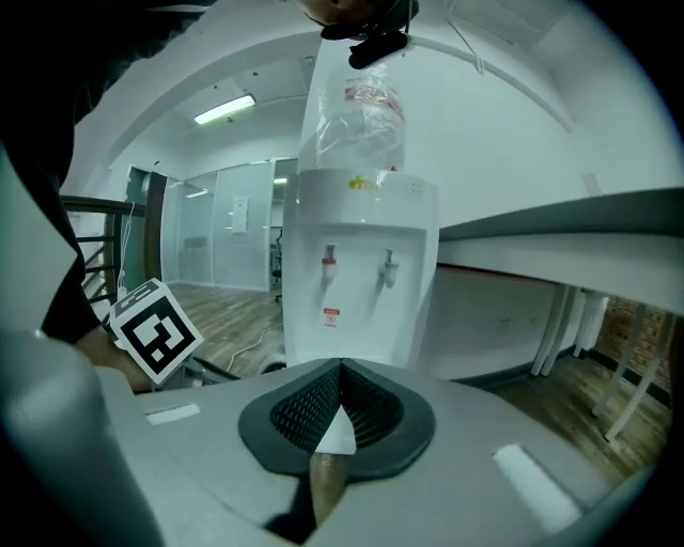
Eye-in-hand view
Quick check: how far is the dispenser at pixel (358, 267) from the point at (398, 151)? Answer in meters.
0.279
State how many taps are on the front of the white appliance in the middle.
Two taps
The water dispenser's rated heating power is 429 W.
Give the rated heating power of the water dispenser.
The water dispenser's rated heating power is 429 W.
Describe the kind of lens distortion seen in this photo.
Strong fisheye distortion
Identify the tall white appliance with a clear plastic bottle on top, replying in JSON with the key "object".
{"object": "water dispenser"}
